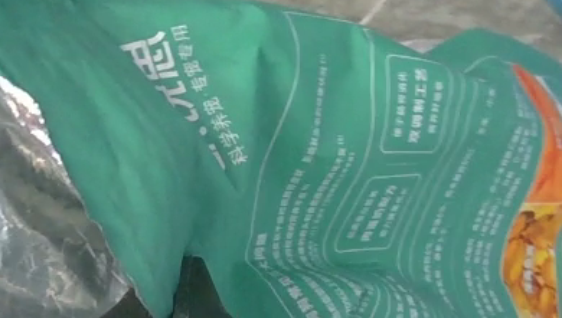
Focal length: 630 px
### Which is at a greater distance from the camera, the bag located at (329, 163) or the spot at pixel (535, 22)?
the spot at pixel (535, 22)

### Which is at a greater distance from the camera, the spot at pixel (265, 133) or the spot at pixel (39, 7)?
the spot at pixel (265, 133)

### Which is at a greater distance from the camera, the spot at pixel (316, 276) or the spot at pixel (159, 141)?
the spot at pixel (316, 276)

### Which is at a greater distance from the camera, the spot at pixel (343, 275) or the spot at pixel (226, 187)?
the spot at pixel (343, 275)

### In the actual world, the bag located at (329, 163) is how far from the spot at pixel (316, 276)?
3.1 centimeters

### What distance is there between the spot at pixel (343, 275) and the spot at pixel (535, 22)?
33.6 centimeters

